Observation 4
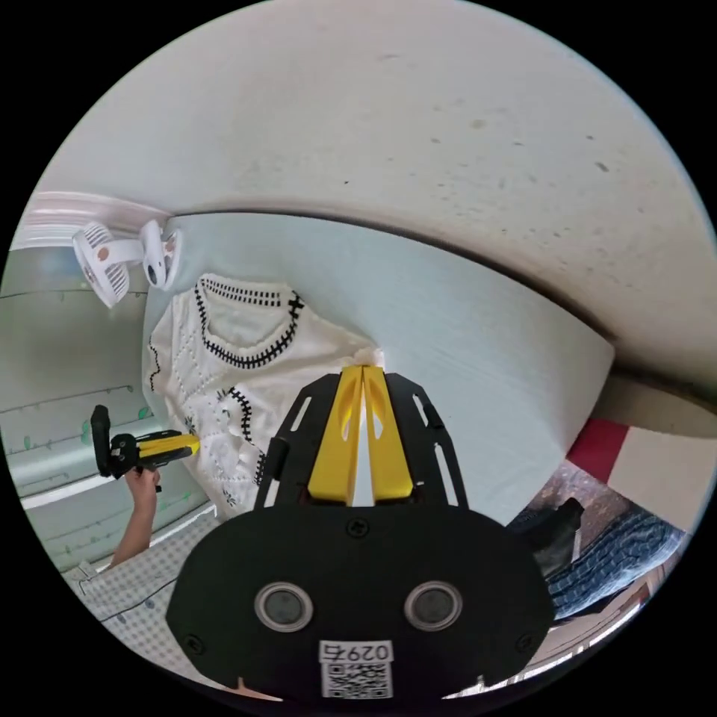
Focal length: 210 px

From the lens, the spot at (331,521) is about 45 millimetres away.
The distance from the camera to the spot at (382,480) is 62 millimetres.
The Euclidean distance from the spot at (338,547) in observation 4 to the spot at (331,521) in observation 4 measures 7 millimetres.
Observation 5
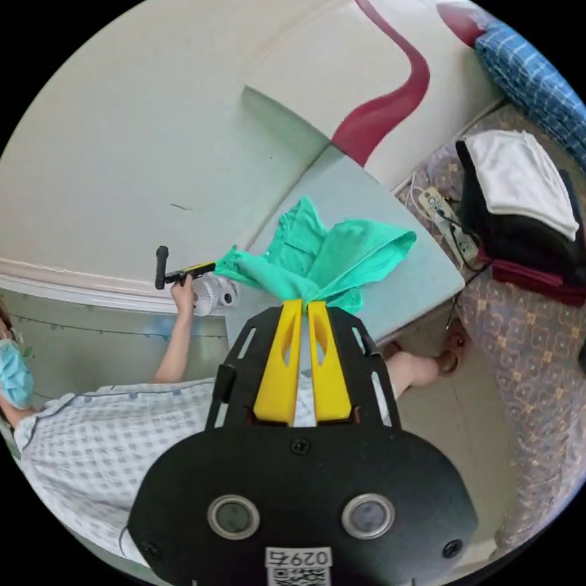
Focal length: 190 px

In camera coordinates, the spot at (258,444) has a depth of 43 millimetres.
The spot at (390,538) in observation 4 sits 41 millimetres from the camera.
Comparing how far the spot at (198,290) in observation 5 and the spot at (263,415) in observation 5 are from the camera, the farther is the spot at (198,290) in observation 5.
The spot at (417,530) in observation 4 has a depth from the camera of 42 millimetres.
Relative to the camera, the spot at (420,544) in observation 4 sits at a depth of 39 millimetres.
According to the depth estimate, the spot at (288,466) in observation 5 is 37 millimetres from the camera.
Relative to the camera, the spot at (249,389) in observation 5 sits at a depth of 65 millimetres.
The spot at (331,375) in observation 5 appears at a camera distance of 70 millimetres.
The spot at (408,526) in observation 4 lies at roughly 44 millimetres from the camera.
